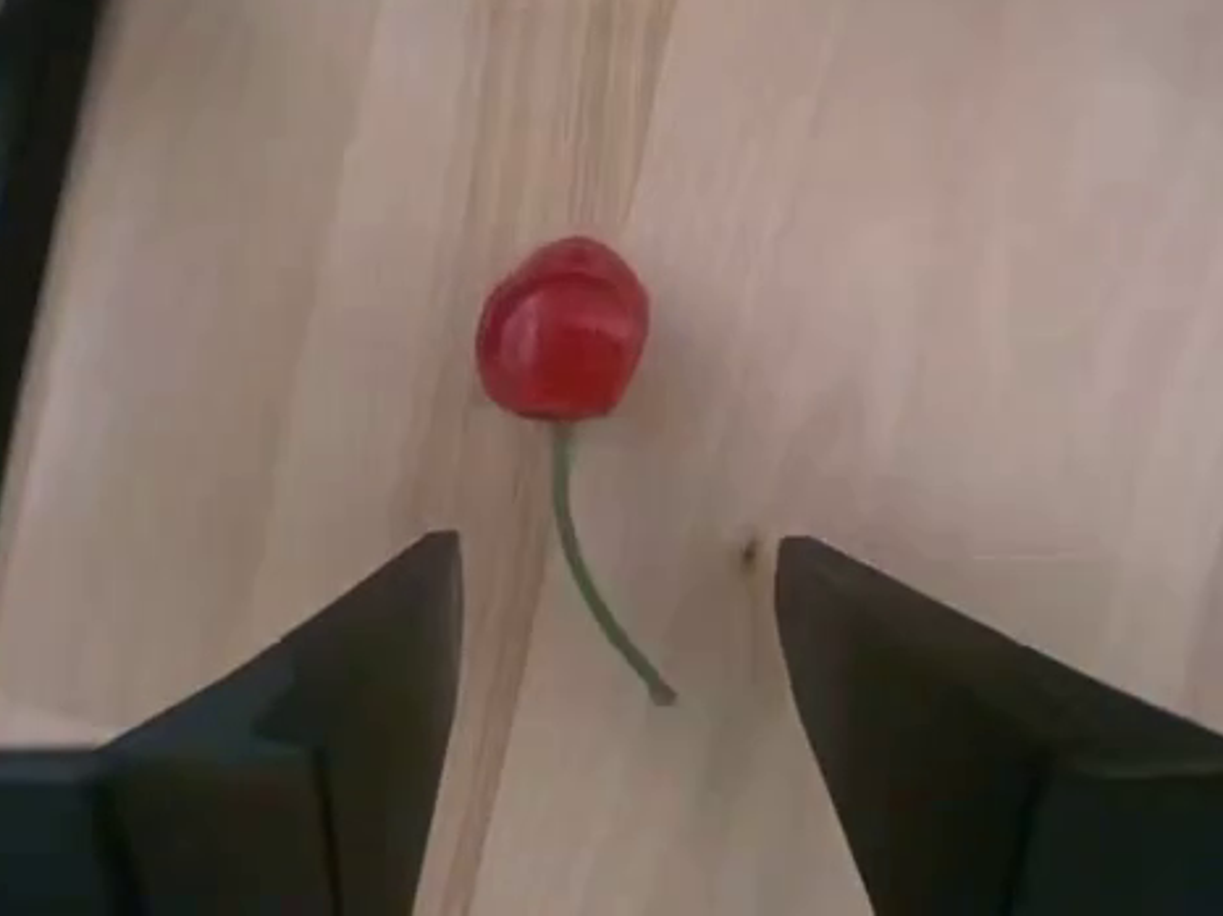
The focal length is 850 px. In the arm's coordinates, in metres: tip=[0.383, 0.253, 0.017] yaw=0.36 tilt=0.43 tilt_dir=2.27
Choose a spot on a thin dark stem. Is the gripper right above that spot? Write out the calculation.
Thin dark stem: pixel (620, 641)
Where the gripper would land: (641, 566)
Error right in the picture ≈ -0.003 m
Error up in the picture ≈ -0.012 m
Picture right, in the arm's axes = (cos(yaw), sin(yaw)) = (cos(0.36), sin(0.36)) = (0.936, 0.352)
Picture up, in the arm's axes = (-sin(yaw), cos(yaw)) = (-0.352, 0.936)
Move = error right * picture right + error up * picture up = -0.003 * (0.936, 0.352) + (-0.012) * (-0.352, 0.936) = (0.001, -0.012) m
Goal = tip + move = (0.383, 0.253) + (0.001, -0.012) = (0.384, 0.241) m
Length of the move = sqrt(0.001^2 + (-0.012)^2) = 0.012 m
Lined up (within 0.02 m)? 0.012 < 0.02, so yes
